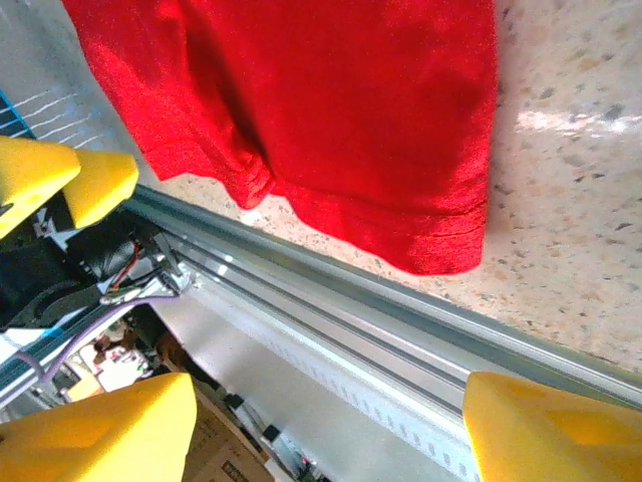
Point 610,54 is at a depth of 2.9 inches.
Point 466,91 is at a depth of 3.5 inches.
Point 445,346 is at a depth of 6.9 inches.
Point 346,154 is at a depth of 5.0 inches.
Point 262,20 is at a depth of 4.4 inches.
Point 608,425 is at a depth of 2.6 inches.
